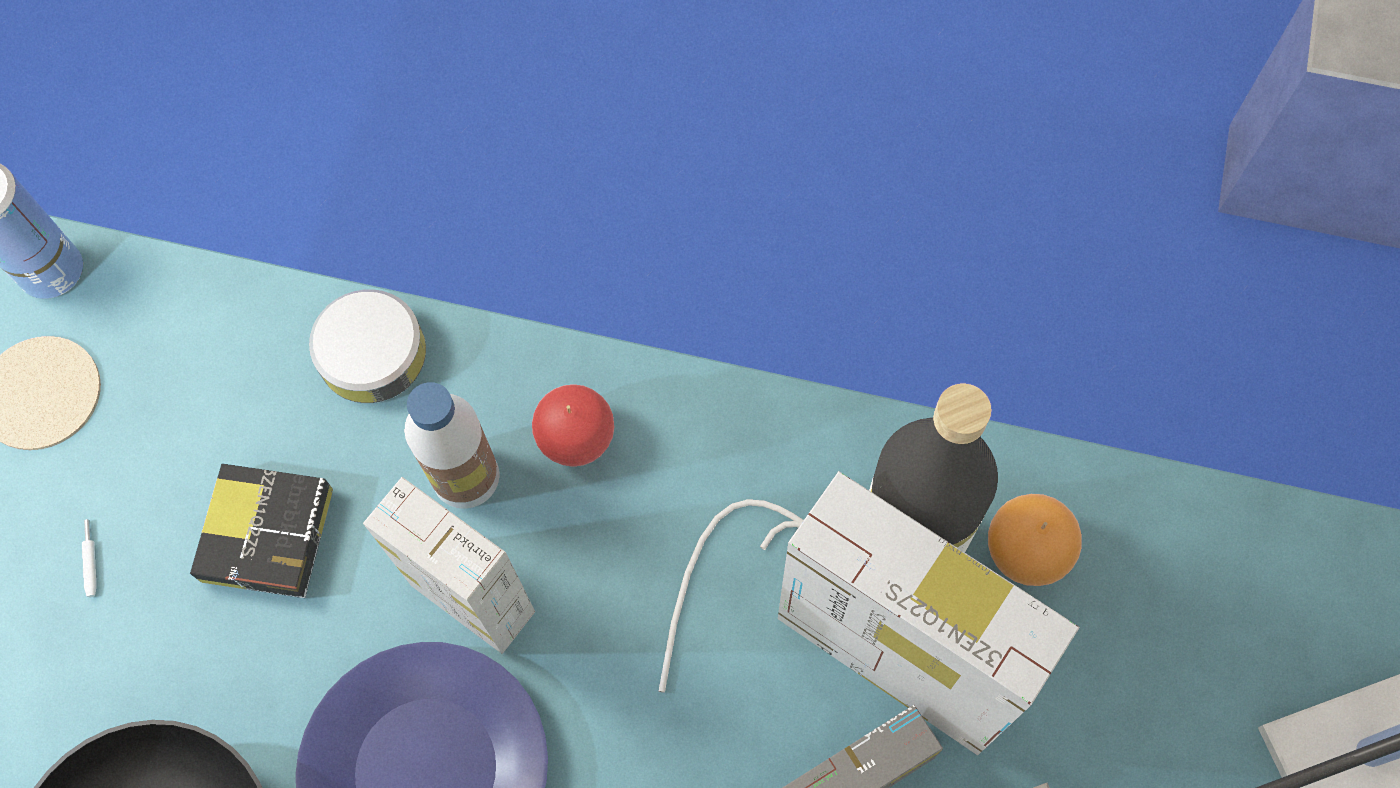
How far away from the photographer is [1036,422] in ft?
6.57

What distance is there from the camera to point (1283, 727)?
106.2cm

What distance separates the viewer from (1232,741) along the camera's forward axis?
107.3 cm

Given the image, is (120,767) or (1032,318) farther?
(1032,318)

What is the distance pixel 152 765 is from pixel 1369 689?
858mm

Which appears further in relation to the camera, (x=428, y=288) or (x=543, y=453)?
(x=428, y=288)

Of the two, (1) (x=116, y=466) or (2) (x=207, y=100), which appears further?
(2) (x=207, y=100)

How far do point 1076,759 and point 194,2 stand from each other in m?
1.79

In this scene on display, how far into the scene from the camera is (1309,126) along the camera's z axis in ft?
6.17

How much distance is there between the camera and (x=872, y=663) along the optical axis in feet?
3.42

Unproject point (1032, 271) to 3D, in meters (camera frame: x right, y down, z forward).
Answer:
(0.457, -0.168, 2.083)

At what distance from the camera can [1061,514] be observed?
1078 millimetres

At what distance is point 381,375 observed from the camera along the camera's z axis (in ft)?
3.77

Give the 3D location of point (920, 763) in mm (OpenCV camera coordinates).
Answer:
(149, 250, 1026)

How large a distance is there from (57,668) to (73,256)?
325 mm

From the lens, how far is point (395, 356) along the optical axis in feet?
3.79

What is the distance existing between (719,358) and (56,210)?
0.96 meters

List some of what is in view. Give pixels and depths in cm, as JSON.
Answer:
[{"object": "box", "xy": [262, 530], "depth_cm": 111.3}]
